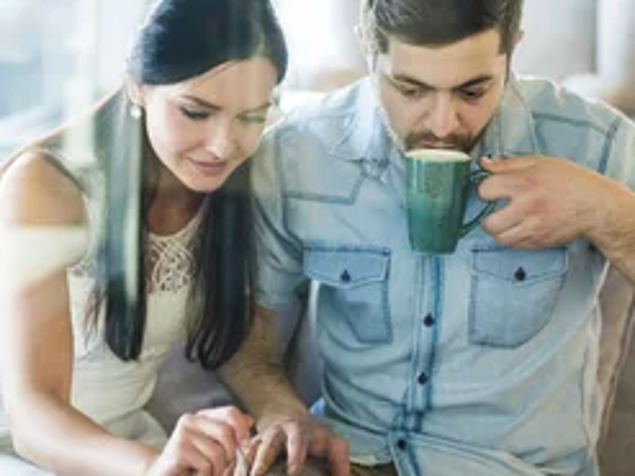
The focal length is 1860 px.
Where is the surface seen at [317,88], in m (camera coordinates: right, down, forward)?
(0.00, -0.26, 3.31)

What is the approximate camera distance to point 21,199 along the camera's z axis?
1582mm

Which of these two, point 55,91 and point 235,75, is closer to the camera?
point 235,75

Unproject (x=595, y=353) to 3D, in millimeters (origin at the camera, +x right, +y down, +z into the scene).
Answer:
(254, 106, 1725)

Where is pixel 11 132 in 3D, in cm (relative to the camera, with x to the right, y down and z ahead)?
(-43, -15, 262)

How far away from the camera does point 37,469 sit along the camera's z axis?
158 centimetres

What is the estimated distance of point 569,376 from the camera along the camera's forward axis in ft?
5.55

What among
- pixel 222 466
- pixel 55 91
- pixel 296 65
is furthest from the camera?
pixel 296 65

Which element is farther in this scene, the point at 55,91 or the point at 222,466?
the point at 55,91

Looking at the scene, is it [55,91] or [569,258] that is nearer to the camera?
[569,258]

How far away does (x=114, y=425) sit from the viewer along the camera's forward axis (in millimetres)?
1684

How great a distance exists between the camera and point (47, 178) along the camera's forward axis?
5.23ft

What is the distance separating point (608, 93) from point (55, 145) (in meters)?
2.29

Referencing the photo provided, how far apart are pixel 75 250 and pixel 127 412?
0.18 meters

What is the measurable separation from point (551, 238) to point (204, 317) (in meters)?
0.33

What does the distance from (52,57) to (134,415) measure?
1255 mm

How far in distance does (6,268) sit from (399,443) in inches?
15.6

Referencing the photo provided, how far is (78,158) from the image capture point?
1612 millimetres

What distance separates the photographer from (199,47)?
5.08 ft

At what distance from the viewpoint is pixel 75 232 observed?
5.27 feet

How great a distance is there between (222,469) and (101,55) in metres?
1.41

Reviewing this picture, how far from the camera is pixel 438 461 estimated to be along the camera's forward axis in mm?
1682

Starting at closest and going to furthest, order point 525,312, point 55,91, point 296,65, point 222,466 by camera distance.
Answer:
point 222,466, point 525,312, point 55,91, point 296,65
